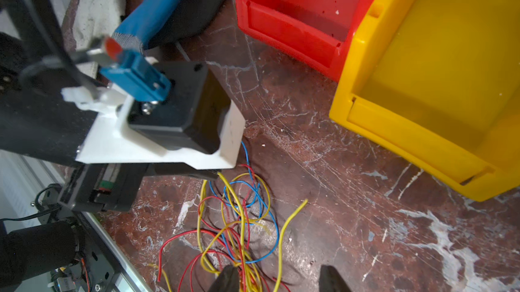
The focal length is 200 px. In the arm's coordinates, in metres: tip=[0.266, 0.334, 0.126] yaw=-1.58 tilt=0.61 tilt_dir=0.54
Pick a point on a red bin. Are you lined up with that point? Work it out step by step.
Red bin: at (301, 12)
Where the gripper would land if lowered straight down: (319, 217)
Offset right in the picture ≈ -0.017 m
Offset up in the picture ≈ 0.198 m
Picture right, in the arm's axes = (cos(yaw), sin(yaw)) = (cos(-1.58), sin(-1.58)) = (-0.009, -1.000)
Picture up, in the arm's axes = (-sin(yaw), cos(yaw)) = (1.000, -0.009)
Move = offset right · picture right + offset up · picture up = -0.017 · (-0.009, -1.000) + 0.198 · (1.000, -0.009) = (0.198, 0.015) m
Goal = tip + move = (0.266, 0.334) + (0.198, 0.015) = (0.464, 0.349) m
Distance to move = √(0.198² + 0.015²) = 0.199 m
Lined up (within 0.02 m)? 0.199 ≥ 0.02, so no
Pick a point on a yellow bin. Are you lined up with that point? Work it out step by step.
Yellow bin: at (457, 88)
Where the gripper would land if lowered straight down: (319, 217)
Offset right in the picture ≈ 0.113 m
Offset up in the picture ≈ 0.109 m
Picture right, in the arm's axes = (cos(yaw), sin(yaw)) = (cos(-1.58), sin(-1.58)) = (-0.009, -1.000)
Picture up, in the arm's axes = (-sin(yaw), cos(yaw)) = (1.000, -0.009)
Move = offset right · picture right + offset up · picture up = 0.113 · (-0.009, -1.000) + 0.109 · (1.000, -0.009) = (0.108, -0.114) m
Goal = tip + move = (0.266, 0.334) + (0.108, -0.114) = (0.374, 0.220) m
Distance to move = √(0.108² + (-0.114)²) = 0.157 m
Lined up (within 0.02 m)? 0.157 ≥ 0.02, so no
